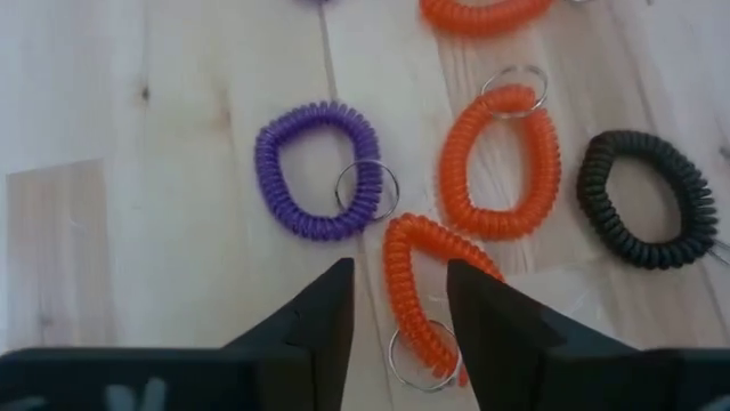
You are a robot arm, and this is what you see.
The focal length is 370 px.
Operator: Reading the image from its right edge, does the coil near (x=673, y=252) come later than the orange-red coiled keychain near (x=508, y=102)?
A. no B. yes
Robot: A.
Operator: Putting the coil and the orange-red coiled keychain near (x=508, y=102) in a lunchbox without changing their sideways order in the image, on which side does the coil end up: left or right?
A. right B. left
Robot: A.
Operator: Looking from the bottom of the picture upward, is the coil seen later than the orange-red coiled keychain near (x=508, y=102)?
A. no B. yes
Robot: A.
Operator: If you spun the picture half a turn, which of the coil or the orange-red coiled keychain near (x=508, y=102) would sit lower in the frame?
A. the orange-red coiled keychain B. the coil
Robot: A.
